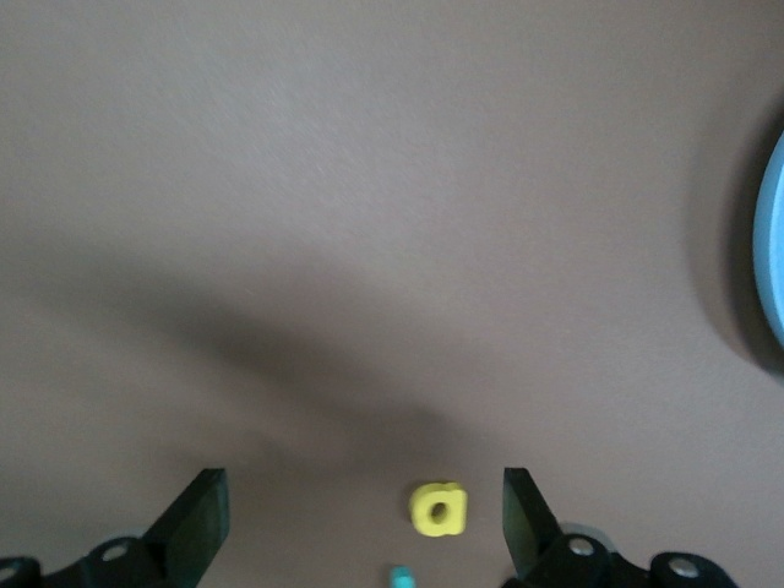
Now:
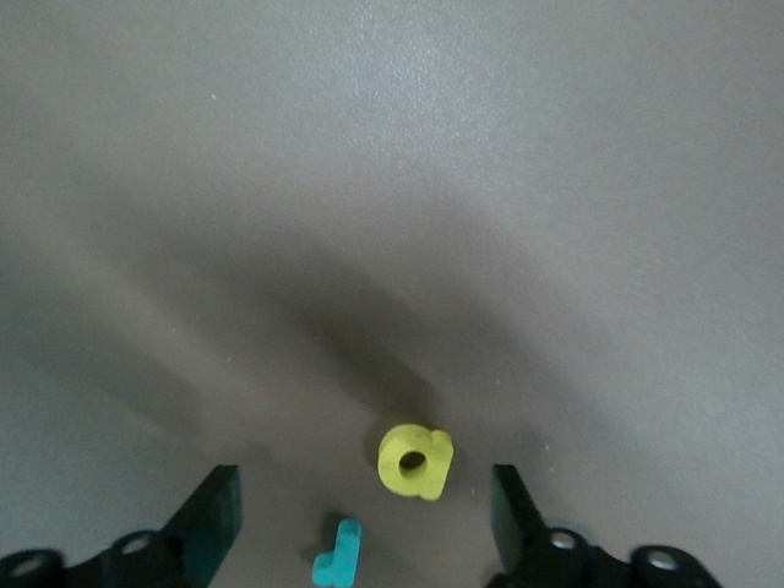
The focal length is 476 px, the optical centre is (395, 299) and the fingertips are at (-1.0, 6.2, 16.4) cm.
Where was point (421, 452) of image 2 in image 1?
[442, 501]
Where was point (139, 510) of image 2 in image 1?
out of view
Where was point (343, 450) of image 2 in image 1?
[384, 516]
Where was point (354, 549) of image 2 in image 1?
[408, 586]
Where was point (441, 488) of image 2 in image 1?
[464, 523]
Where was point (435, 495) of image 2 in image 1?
[460, 530]
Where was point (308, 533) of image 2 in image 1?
[367, 583]
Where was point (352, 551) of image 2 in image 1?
out of view
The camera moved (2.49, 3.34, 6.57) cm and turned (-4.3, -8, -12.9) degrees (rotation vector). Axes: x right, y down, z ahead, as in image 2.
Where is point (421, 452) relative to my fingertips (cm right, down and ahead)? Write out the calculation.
Match in image 1: (442, 501)
Lens distortion: small
Without the rotation = (442, 501) rotated by (4.3, 8, 12.9) degrees = (465, 476)
Parallax in x = 465 - 421 = 44 px
Pixels from centre = 465 - 395 = 70 px
Depth = (focal length * move right - pixels from centre * move ahead) / parallax = (476 * 2.49 - 70 * 6.57) / 44 = (1185.24 - 459.9) / 44 = 725.34 / 44 = 16.5 cm
Right of the camera = (x - centre x) * depth / focal length = (421 - 395) * 16.5 / 476 = 0.9 cm
Down from the camera = (y - centre y) * depth / focal length = (452 - 299) * 16.5 / 476 = 5.3 cm
Offset = (right, down, depth) - fingertips = (0.9, 5.3, 16.5) - (-1.0, 6.2, 16.4) = (1.9, -0.9, 0.1) cm
If I closed now, would that point be between the fingertips? yes
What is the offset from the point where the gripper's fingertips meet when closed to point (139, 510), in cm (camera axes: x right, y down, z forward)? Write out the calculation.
Match in image 1: out of view, so can't triangulate
Estimated depth: about 17.9 cm
Right of the camera: about -9.8 cm
Down from the camera: about 8.0 cm
Offset = (right, down, depth) - fingertips = (-9.8, 8.0, 17.9) - (-1.0, 6.2, 16.4) = (-8.8, 1.8, 1.5) cm
If I closed now, would that point be between the fingertips? no
